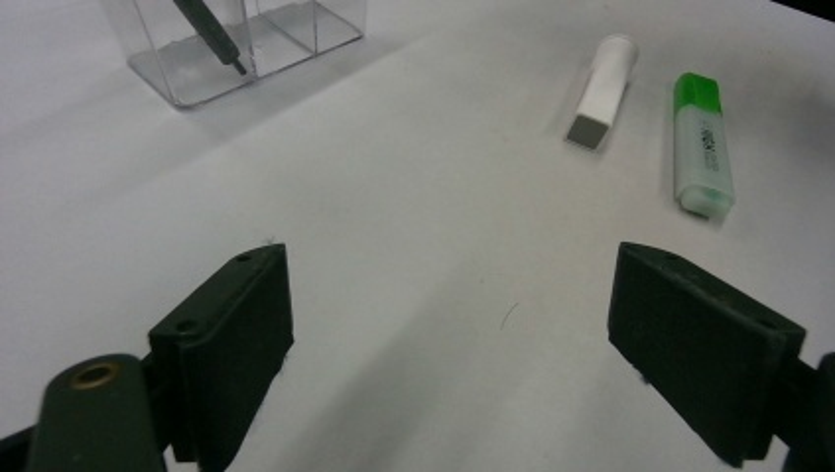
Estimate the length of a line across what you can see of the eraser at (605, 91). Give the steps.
True size ≈ 2.2 cm
Edges: (586, 85), (623, 98)
Apparent size = sqrt((623 - 586)^2 + (98 - 85)^2) = 39 px
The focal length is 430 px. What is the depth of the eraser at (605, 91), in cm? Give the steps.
Depth = focal length * true size / apparent size = 430 * 2.2 / 39 = 24.3 cm
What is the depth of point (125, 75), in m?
0.22
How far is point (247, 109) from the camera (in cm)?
21.8
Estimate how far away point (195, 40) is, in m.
0.19
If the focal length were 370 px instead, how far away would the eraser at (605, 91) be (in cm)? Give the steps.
Depth = focal length * true size / apparent size = 370 * 2.2 / 39 = 20.9 cm
